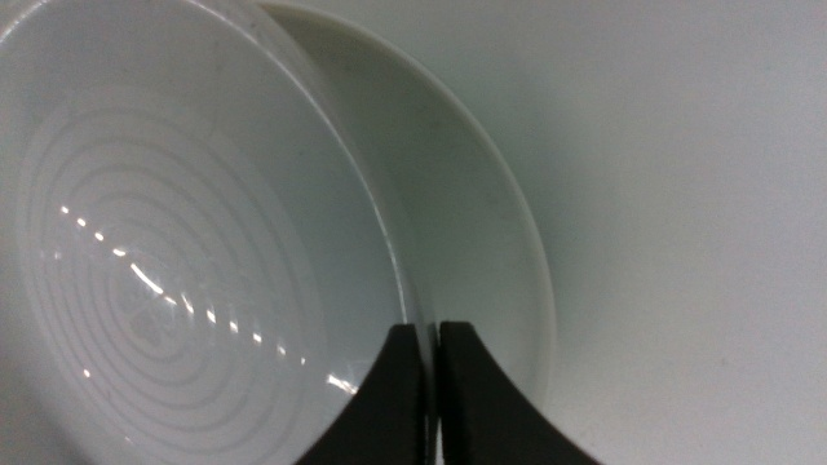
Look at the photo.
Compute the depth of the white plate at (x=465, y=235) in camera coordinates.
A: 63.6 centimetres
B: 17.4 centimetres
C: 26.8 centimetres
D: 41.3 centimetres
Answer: B
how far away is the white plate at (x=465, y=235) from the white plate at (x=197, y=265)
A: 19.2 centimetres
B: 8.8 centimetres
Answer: B
